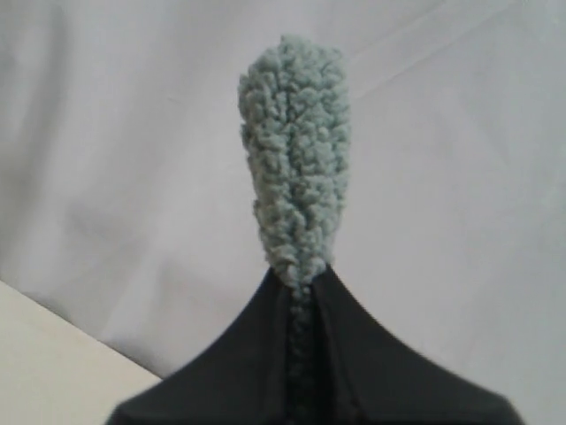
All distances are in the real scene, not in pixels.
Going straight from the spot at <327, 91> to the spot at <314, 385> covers 0.070 m.
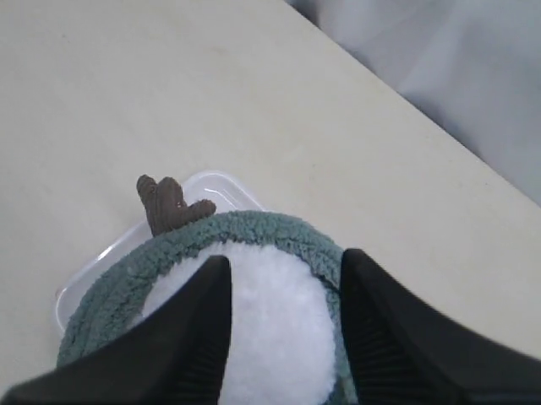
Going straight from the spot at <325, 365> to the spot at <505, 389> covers 0.153 m.
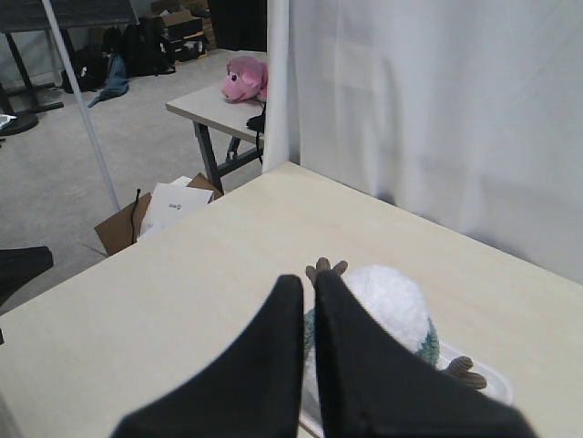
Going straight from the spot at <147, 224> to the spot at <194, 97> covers 0.424 m.
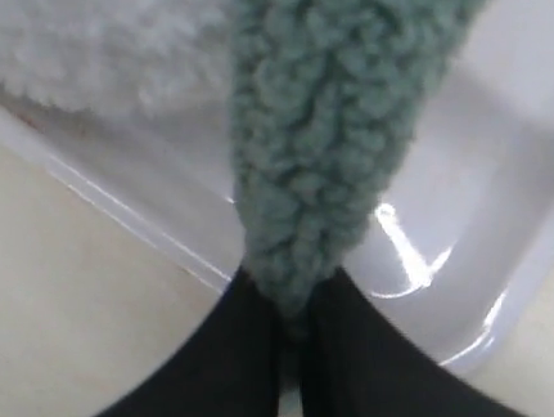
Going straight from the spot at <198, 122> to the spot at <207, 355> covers 0.094 m.
